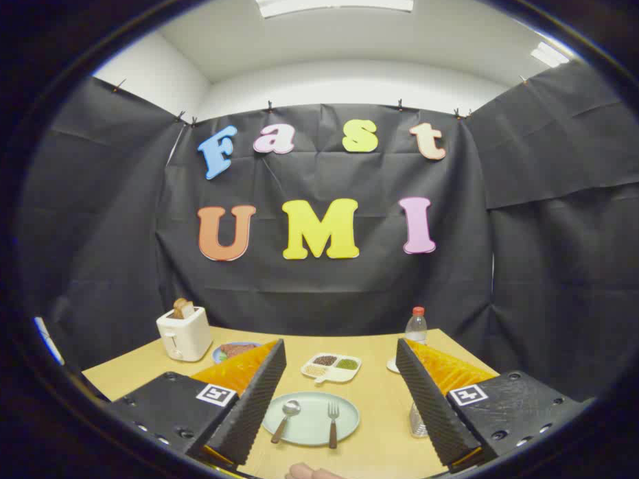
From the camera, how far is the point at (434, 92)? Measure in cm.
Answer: Estimated at 110.8 centimeters.
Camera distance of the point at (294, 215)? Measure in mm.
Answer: I'd estimate 1035 millimeters.
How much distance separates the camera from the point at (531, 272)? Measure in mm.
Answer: About 607 millimeters.
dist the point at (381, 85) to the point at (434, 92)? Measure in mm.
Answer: About 415 millimeters apart.
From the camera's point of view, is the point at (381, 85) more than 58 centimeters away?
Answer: Yes
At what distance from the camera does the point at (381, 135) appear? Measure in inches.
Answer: About 42.7 inches from the camera.
